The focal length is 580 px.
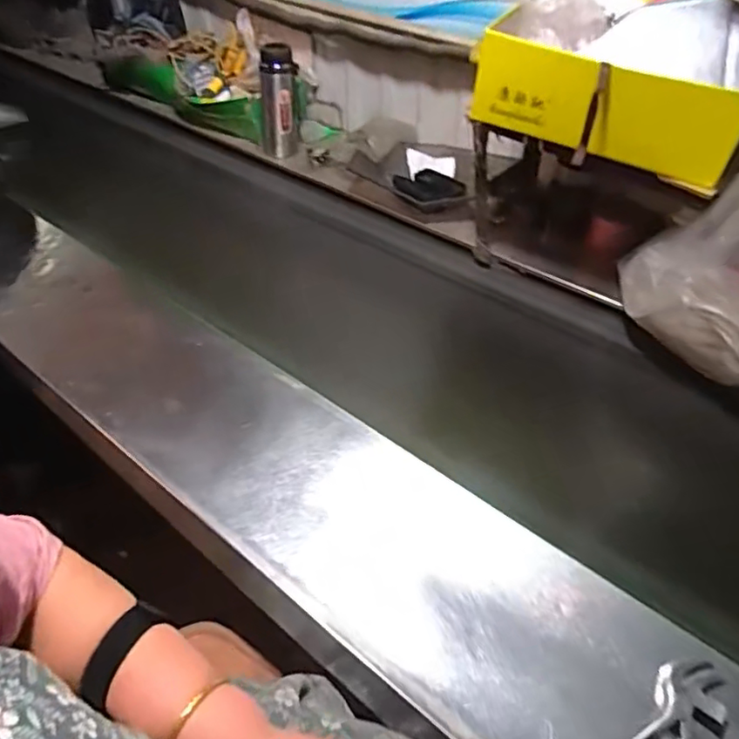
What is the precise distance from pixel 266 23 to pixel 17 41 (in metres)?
0.987

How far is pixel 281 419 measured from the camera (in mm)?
740

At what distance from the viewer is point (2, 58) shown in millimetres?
1705

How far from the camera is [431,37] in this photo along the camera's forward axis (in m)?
1.132

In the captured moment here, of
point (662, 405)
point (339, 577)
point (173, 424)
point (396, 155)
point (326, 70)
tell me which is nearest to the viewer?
point (339, 577)

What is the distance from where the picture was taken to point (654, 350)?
920 mm

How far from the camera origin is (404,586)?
619 mm

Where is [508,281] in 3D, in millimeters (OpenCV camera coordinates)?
(243, -156, 1031)

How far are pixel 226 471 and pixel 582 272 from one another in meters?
0.724

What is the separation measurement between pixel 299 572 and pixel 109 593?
23.3 centimetres

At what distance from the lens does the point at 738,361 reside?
0.762 m

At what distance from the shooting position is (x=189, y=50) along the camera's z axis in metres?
1.412

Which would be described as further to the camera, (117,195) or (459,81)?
(117,195)

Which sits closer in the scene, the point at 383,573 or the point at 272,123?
the point at 383,573

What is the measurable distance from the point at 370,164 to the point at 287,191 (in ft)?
0.617

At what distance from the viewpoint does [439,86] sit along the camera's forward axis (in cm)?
118.9

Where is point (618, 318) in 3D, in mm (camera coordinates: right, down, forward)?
(401, -84, 960)

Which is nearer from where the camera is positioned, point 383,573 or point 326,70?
point 383,573

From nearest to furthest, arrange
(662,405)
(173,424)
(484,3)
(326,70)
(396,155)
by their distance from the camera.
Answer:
1. (173,424)
2. (662,405)
3. (484,3)
4. (396,155)
5. (326,70)

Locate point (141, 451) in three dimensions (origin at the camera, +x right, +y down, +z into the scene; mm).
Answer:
(-281, 101, 698)

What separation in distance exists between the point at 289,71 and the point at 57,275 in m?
0.630

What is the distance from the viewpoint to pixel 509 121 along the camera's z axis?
81.8 cm

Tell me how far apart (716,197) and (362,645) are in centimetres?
67.2
